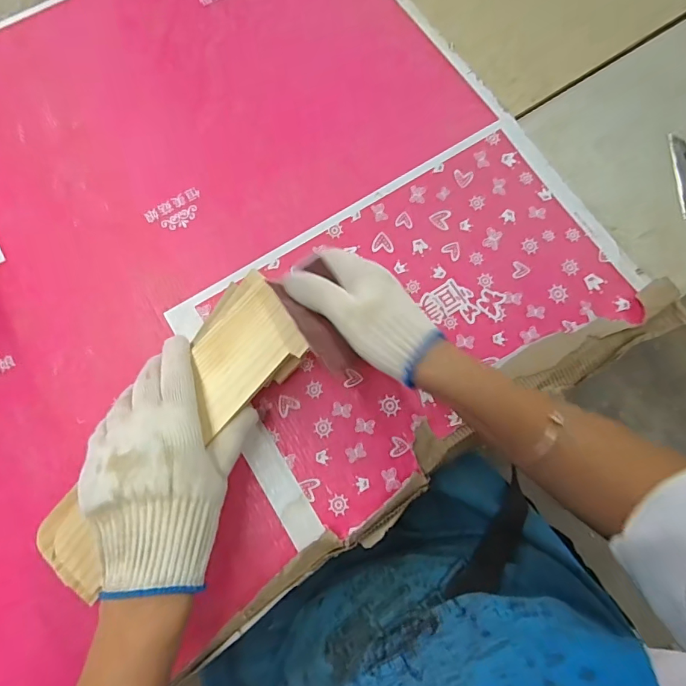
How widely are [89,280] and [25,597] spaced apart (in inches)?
10.54

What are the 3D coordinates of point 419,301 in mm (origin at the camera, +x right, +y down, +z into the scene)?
(73, -41, 439)

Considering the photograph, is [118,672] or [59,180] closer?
[118,672]

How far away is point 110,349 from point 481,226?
374 millimetres

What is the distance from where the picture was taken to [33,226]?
42.8cm

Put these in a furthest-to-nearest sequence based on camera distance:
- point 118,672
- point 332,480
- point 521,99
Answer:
point 521,99 → point 332,480 → point 118,672

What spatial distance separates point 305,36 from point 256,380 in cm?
38.3

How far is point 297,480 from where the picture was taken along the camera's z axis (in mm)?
396

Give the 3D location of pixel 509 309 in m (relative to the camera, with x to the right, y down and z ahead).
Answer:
(0.159, -0.033, 0.440)

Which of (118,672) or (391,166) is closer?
(118,672)

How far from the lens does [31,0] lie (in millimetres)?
483

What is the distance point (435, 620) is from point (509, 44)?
55.6cm

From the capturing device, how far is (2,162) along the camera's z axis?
0.438 m

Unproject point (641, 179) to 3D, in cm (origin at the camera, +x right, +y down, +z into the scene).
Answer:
(31.1, -17.1, 47.6)

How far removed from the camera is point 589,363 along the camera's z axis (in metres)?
0.434

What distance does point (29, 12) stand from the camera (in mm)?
479

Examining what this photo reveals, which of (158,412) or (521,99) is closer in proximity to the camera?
(158,412)

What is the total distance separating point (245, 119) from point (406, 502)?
40.2 cm

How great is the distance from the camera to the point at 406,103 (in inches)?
18.64

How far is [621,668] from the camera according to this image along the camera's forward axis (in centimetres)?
21.1

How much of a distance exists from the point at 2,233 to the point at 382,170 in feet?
1.241

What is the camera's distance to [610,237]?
0.455 metres

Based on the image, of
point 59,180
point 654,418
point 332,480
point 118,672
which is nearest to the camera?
point 118,672
